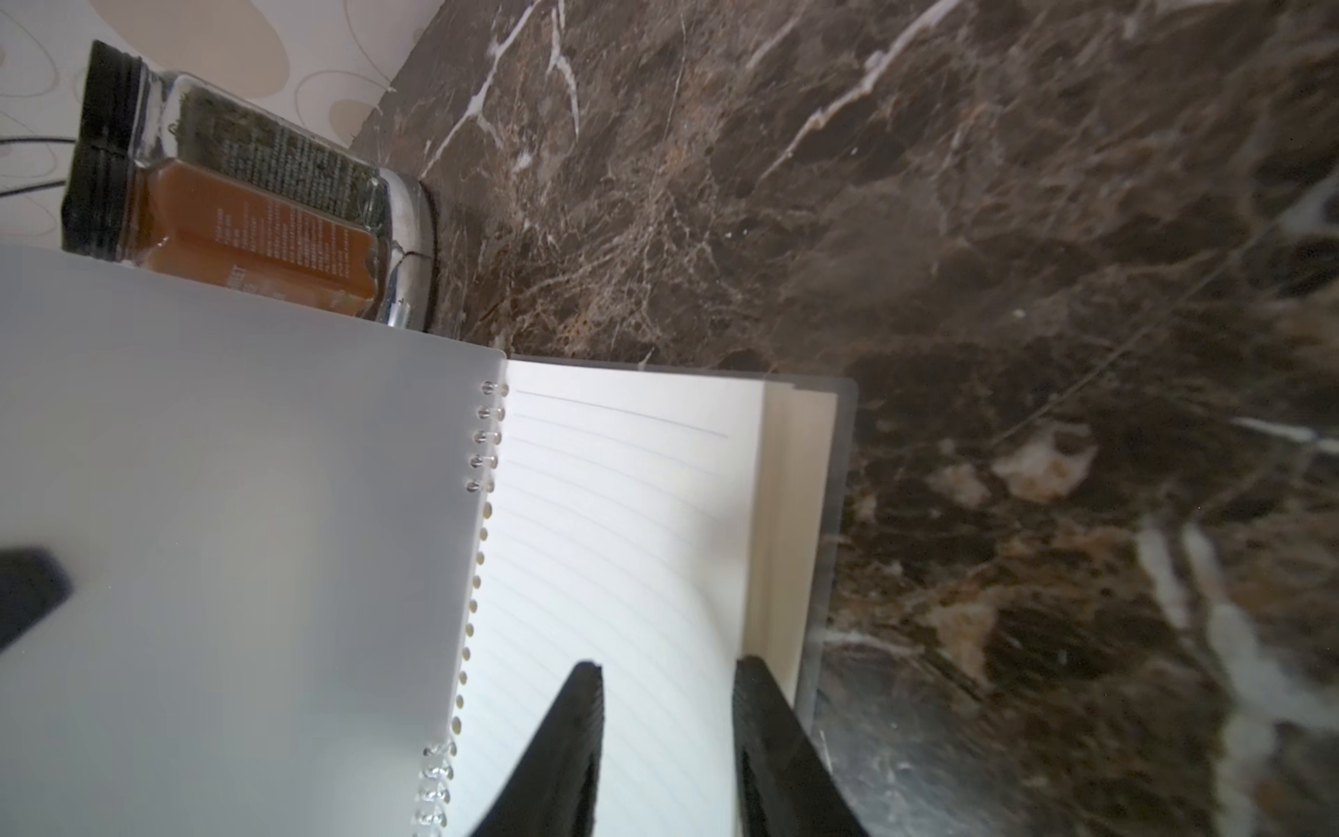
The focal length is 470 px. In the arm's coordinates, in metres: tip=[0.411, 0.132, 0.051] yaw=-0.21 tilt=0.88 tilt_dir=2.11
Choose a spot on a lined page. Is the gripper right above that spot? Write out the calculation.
Lined page: at (616, 547)
Spot straight below the gripper: (740, 647)
Error right in the picture ≈ -0.047 m
Error up in the picture ≈ 0.018 m
Picture right, in the arm's axes = (cos(yaw), sin(yaw)) = (cos(-0.21), sin(-0.21)) = (0.978, -0.208)
Picture up, in the arm's axes = (-sin(yaw), cos(yaw)) = (0.208, 0.978)
Move = error right × picture right + error up × picture up = -0.047 × (0.978, -0.208) + 0.018 × (0.208, 0.978) = (-0.042, 0.027) m
Goal = tip + move = (0.411, 0.132) + (-0.042, 0.027) = (0.369, 0.159) m
Distance to move = √((-0.042)² + 0.027²) = 0.050 m
Lined up (within 0.02 m)? 0.050 ≥ 0.02, so no
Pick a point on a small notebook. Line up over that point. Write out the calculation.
Small notebook: at (546, 515)
Spot straight below the gripper: (740, 647)
Error right in the picture ≈ -0.082 m
Error up in the picture ≈ 0.025 m
Picture right, in the arm's axes = (cos(yaw), sin(yaw)) = (cos(-0.21), sin(-0.21)) = (0.978, -0.208)
Picture up, in the arm's axes = (-sin(yaw), cos(yaw)) = (0.208, 0.978)
Move = error right × picture right + error up × picture up = -0.082 × (0.978, -0.208) + 0.025 × (0.208, 0.978) = (-0.075, 0.042) m
Goal = tip + move = (0.411, 0.132) + (-0.075, 0.042) = (0.336, 0.174) m
Distance to move = √((-0.075)² + 0.042²) = 0.086 m
Already lined up (within 0.02 m)? 0.086 ≥ 0.02, so no
